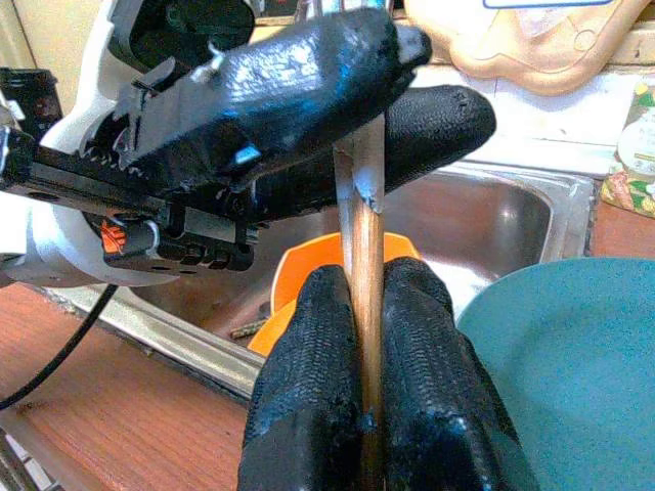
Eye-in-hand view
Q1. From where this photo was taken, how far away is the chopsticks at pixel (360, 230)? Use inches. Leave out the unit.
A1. 3.6

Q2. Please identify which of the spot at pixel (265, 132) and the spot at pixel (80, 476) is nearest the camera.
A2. spot at pixel (265, 132)

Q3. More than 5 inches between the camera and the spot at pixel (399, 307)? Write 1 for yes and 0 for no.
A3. 0

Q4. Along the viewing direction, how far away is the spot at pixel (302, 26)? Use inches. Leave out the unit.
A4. 2.7

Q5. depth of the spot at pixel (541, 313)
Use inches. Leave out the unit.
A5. 9.3

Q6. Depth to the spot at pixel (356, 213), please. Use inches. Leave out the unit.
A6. 3.7

